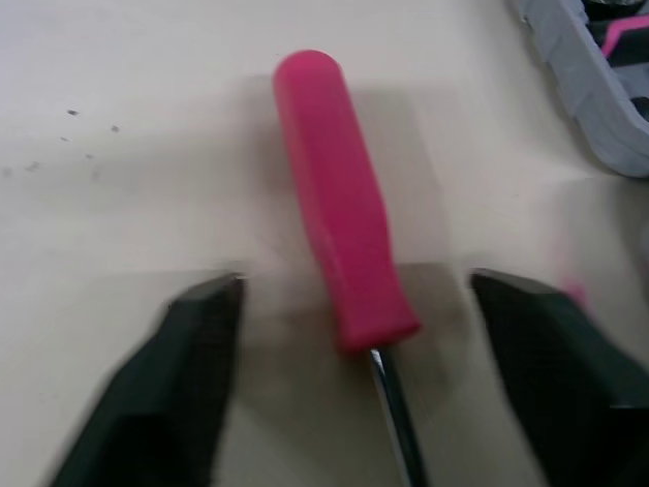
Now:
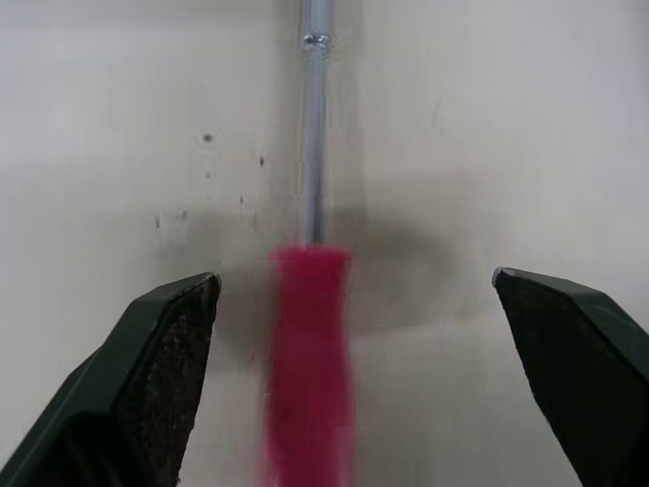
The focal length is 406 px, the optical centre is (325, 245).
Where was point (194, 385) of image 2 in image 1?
on the gripper
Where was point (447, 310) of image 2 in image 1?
[262, 259]
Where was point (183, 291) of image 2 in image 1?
on the gripper
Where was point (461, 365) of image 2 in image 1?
[271, 313]
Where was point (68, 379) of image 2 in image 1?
on the gripper
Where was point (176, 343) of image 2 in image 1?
on the gripper
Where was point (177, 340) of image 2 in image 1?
on the gripper
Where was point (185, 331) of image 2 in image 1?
on the gripper
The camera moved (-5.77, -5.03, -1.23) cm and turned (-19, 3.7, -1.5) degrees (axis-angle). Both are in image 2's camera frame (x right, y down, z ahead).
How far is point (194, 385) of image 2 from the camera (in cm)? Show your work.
Same point in image 1: it moves with the camera, so can't triangulate
Estimated depth ≈ 8.2 cm
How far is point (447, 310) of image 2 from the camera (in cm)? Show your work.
Same point in image 1: (262, 259)
Lens distortion: small
Corrected for the turn = (262, 259) rotated by (19, -3.7, 1.5) degrees = (233, 118)
Disparity in x = 233 - 447 = -214 px
Pixels from centre = 233 - 325 = -92 px
Depth = (focal length × move right - pixels from centre × move ahead) / disparity = (406 × (-5.77) - (-92) × (-1.23)) / (-214) = (-2342.62 - 113.16) / (-214) = -2455.78 / (-214) = 11.5 cm
